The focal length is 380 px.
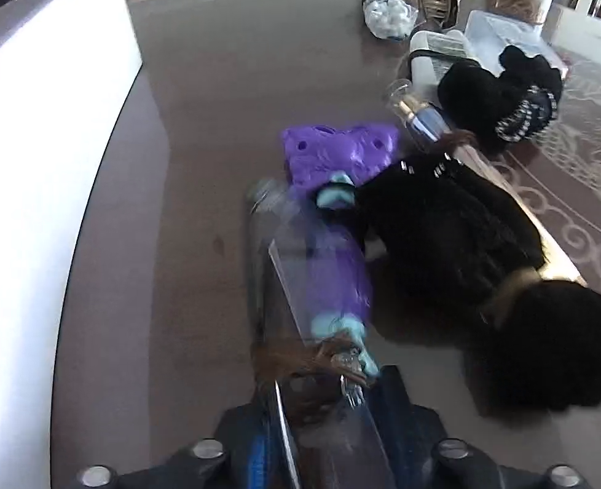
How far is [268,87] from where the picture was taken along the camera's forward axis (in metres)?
0.243

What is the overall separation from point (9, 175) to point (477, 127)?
217 mm

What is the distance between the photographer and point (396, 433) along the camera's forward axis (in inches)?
3.17

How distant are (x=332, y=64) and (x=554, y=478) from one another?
0.903 feet

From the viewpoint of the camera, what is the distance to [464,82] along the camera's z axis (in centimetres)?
17.7

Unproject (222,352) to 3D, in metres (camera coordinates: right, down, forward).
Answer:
(-0.031, 0.041, 0.140)

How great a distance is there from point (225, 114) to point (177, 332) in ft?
0.464

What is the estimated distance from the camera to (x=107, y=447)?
0.118 m

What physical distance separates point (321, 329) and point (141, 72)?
0.902ft

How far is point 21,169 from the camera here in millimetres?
125

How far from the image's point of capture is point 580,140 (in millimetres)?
212

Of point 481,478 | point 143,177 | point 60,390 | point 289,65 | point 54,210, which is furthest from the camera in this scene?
point 289,65

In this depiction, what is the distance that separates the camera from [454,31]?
0.261 m

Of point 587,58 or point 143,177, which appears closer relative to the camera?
point 143,177

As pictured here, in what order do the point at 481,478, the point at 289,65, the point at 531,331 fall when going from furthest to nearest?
the point at 289,65, the point at 531,331, the point at 481,478

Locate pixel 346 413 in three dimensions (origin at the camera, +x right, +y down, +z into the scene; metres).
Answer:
(0.012, 0.045, 0.093)

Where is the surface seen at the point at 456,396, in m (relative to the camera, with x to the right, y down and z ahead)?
(0.058, 0.056, 0.125)

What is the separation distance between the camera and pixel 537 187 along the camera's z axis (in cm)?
18.4

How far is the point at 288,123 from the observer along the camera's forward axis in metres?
0.217

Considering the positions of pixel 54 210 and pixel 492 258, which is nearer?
pixel 492 258

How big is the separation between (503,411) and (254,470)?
100 millimetres

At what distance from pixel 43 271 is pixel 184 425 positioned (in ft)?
0.299

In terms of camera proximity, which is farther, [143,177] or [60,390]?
[143,177]
